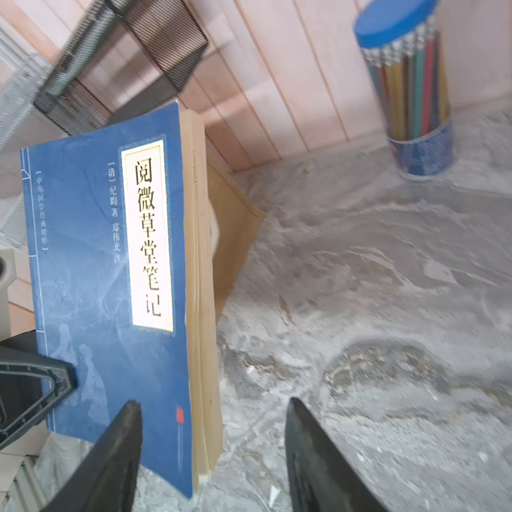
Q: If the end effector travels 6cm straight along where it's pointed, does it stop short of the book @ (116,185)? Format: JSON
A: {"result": true}
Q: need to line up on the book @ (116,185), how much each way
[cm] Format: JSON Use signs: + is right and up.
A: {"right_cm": -6, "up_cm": 4}
